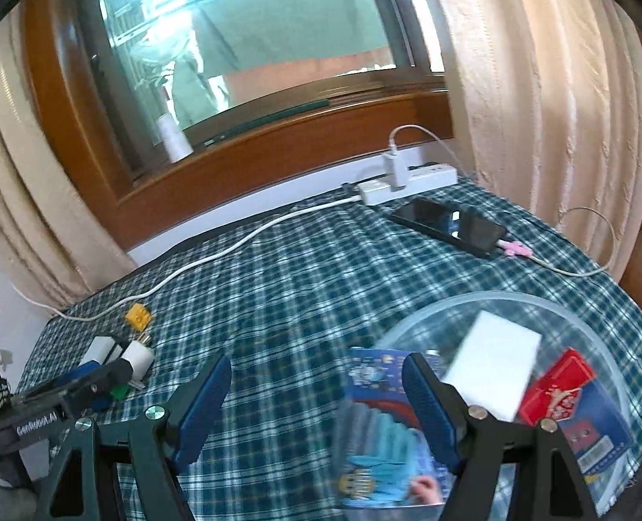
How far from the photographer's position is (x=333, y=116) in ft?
1.564

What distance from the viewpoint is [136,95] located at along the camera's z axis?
1.483 ft

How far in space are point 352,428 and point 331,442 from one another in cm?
6.9

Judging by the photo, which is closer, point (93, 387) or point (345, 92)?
point (93, 387)

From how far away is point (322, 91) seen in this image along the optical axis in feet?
1.746

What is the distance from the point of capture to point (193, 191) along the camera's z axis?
20.00 inches

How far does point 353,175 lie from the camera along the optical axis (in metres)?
0.555

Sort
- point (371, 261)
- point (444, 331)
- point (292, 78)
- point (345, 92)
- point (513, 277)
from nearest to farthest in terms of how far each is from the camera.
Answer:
point (444, 331) < point (513, 277) < point (371, 261) < point (345, 92) < point (292, 78)

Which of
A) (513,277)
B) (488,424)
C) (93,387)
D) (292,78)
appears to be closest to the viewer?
(488,424)

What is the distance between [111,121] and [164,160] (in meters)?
0.187

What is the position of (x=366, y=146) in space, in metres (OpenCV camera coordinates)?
(0.091, -0.232, 0.522)

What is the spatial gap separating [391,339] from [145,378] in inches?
11.71

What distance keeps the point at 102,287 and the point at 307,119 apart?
618 millimetres

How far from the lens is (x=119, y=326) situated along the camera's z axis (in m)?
0.382

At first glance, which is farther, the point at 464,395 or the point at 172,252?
the point at 172,252

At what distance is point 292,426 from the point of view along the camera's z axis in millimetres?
194

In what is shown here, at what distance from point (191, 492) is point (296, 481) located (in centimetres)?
9.9

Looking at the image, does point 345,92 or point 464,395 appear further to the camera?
point 345,92

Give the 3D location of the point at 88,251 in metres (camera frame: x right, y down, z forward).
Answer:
(-0.521, -0.034, 0.457)

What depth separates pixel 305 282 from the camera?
338mm

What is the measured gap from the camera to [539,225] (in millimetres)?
299

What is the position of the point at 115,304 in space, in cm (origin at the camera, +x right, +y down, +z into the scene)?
(-41.6, 8.0, 44.1)

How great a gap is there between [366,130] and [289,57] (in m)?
1.200
